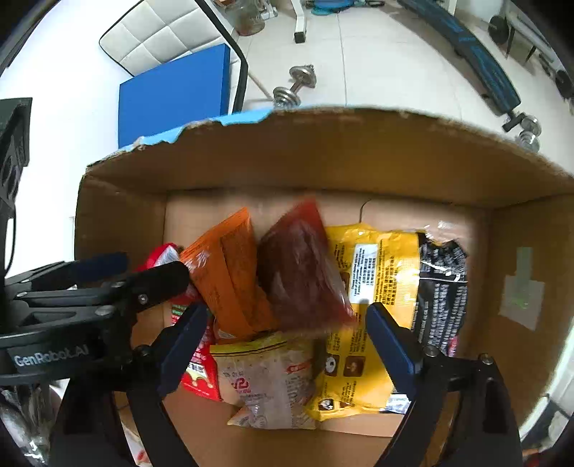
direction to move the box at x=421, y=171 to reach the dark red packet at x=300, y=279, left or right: left
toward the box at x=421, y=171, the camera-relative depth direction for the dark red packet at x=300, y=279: closer
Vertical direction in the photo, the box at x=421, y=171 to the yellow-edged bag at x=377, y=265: down.
